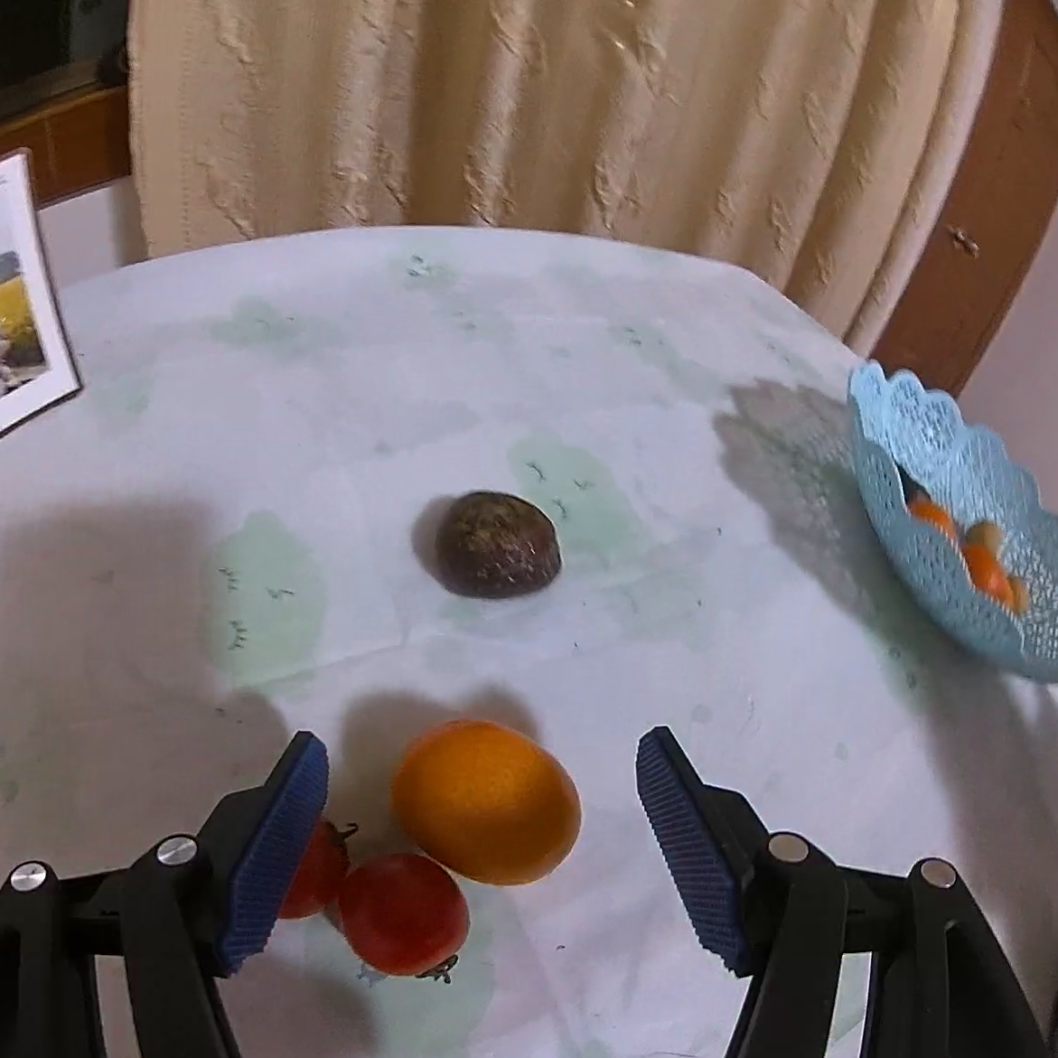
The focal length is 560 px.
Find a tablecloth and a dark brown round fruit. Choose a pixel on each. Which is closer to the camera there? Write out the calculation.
Tablecloth: at (307, 378), depth ≈ 24.0 cm
Dark brown round fruit: at (500, 545), depth ≈ 16.9 cm
Compare the depths: 16.9 < 24.0
Closer: dark brown round fruit
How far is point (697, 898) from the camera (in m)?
0.077
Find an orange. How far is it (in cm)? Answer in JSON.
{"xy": [485, 802], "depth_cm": 11.1}
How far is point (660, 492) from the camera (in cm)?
22.5
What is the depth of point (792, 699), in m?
0.172
